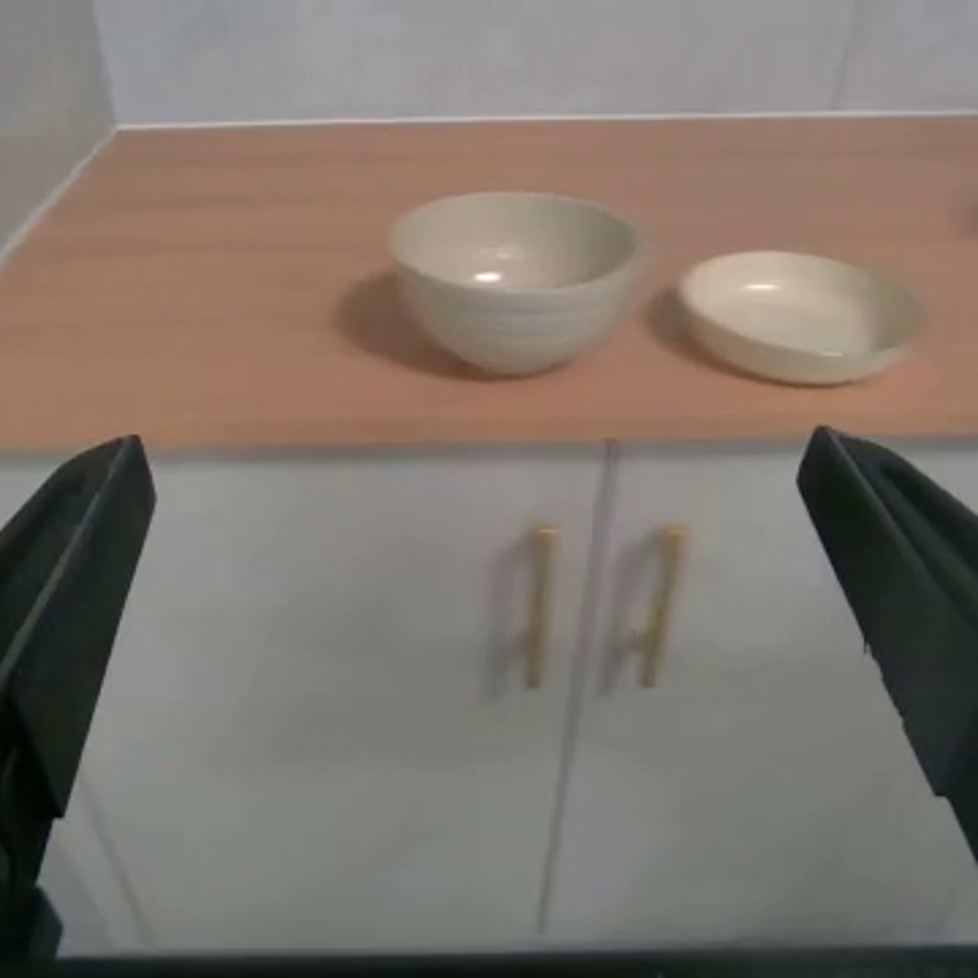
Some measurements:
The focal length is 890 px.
> Does the width of the bowl at column 517, row 262 exceed 8 cm? Write 1 for yes and 0 for no.
1
> Using depth, how far is the bowl at column 517, row 262 from the brass handle at column 675, row 528? I need it in cm. Roughly is fine.
roughly 19 cm
> How far from the camera would you say the brass handle at column 675, row 528 is? I need it in cm. Roughly is fine.
roughly 54 cm
> Find the depth of the bowl at column 517, row 262. I need it in cm. Roughly is fine.
roughly 56 cm
